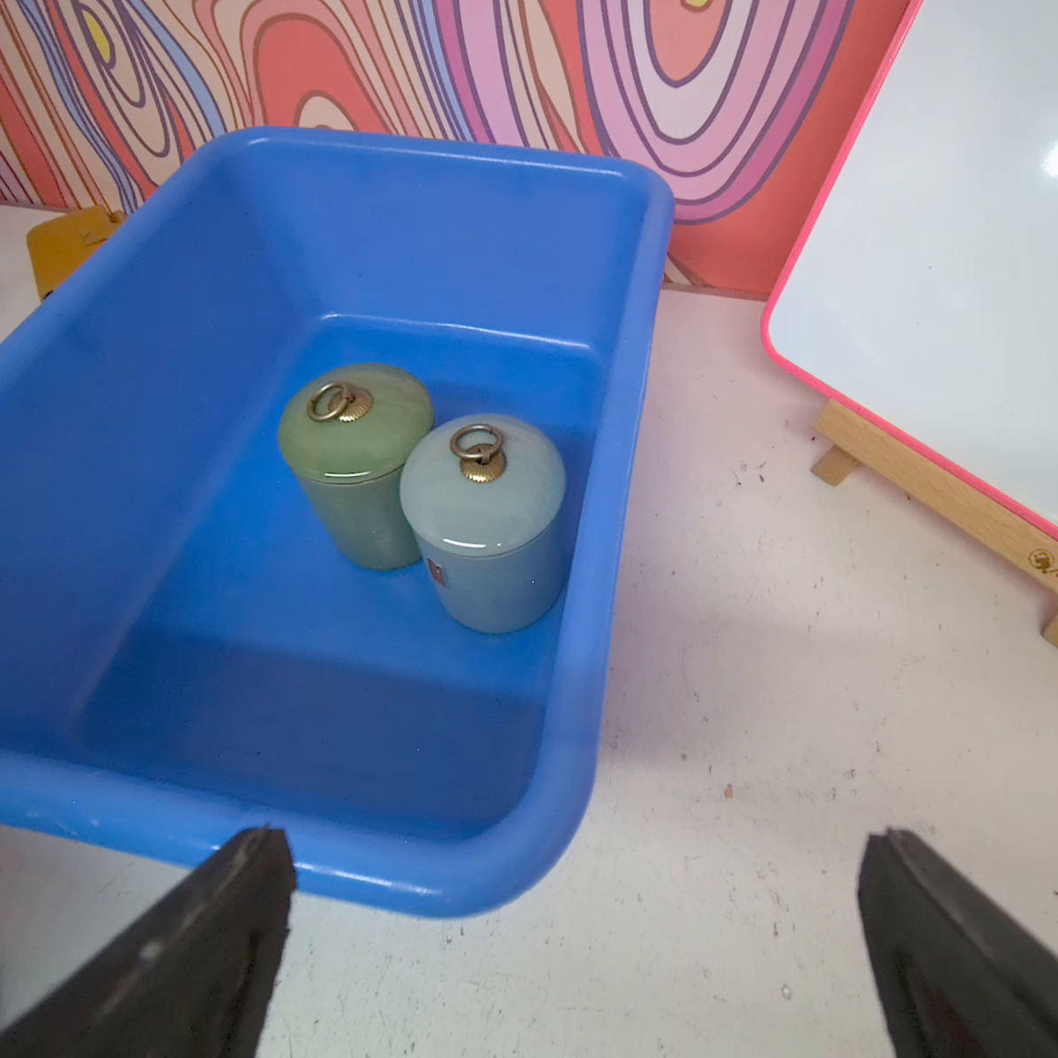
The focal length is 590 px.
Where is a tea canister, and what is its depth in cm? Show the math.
Position in the image: (483, 472)
Endpoints: (482, 415), (485, 631)
Size in pixels = sqrt((485 - 482)^2 + (631 - 415)^2) = 216 px
Actual size: about 11.0 cm
Depth = focal length * actual size / size in pixels = 590 * 11.0 / 216 = 30.0 cm
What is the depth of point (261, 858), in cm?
9.3
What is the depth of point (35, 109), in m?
0.529
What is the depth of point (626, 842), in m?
0.285
